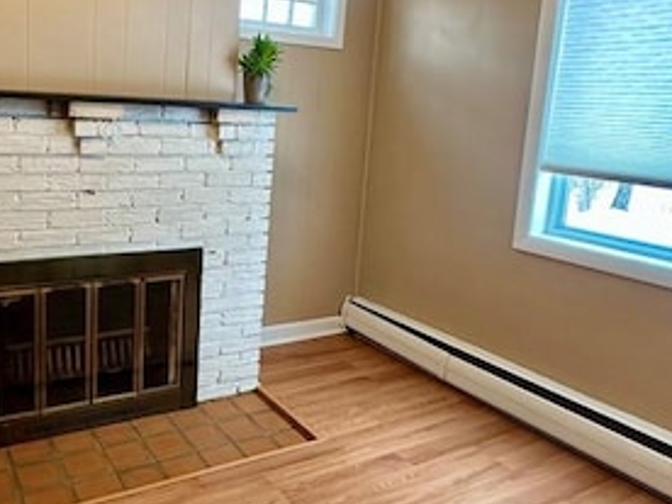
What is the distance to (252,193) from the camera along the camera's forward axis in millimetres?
2866

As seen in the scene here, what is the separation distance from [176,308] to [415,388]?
135 cm

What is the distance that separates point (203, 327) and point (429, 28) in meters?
2.04

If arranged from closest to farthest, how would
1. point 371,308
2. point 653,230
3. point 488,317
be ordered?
point 653,230
point 488,317
point 371,308

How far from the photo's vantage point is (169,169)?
8.46 ft

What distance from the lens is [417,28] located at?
137 inches

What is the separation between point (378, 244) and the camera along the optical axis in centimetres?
383

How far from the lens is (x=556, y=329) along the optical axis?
298 centimetres

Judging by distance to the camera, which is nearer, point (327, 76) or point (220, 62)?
point (220, 62)

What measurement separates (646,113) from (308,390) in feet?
6.34

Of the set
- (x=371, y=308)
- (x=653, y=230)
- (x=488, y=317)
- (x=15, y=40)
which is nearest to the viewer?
(x=15, y=40)

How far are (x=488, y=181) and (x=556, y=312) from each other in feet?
2.32

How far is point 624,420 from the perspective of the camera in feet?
9.00

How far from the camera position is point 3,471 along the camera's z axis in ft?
7.22

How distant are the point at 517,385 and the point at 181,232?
1721mm

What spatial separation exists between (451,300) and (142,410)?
1.70 meters

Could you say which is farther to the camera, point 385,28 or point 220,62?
point 385,28

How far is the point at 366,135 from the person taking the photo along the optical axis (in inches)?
150

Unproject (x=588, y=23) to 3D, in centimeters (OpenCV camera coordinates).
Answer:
(105, -100, 278)

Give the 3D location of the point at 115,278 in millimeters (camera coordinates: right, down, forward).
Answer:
(-969, 110, 2523)

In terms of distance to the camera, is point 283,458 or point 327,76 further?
point 327,76

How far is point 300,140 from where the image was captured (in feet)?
11.6

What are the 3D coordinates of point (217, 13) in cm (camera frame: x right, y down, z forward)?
(-58, -114, 276)
